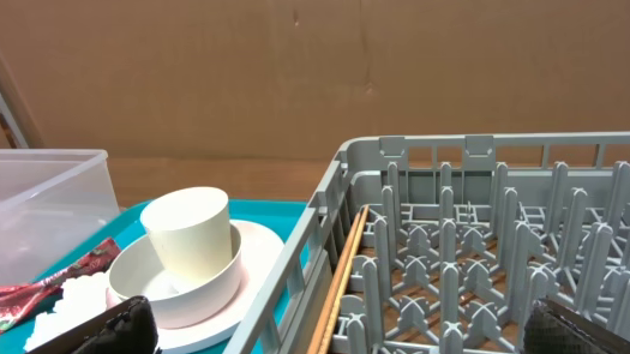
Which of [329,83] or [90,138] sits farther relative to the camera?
[90,138]

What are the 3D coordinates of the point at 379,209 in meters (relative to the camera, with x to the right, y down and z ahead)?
(0.079, 0.039, 0.469)

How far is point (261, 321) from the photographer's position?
0.725ft

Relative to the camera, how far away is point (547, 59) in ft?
1.614

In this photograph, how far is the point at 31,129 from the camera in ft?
2.905

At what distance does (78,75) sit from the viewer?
0.769m

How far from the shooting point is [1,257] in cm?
41.0

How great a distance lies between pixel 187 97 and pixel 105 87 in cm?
18.2

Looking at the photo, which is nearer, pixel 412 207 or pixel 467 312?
pixel 467 312

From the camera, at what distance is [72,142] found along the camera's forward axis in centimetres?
86.0

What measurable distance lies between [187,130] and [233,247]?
1.371 feet

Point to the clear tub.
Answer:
(18, 203)

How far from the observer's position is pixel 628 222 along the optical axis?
1.228ft

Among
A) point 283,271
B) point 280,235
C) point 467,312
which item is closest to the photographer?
point 283,271

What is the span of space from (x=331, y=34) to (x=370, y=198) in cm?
26.2

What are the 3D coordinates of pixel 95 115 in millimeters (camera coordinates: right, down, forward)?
(-437, -123, 802)

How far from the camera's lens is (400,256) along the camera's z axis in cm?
38.1

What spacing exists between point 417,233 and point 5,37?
2.867ft
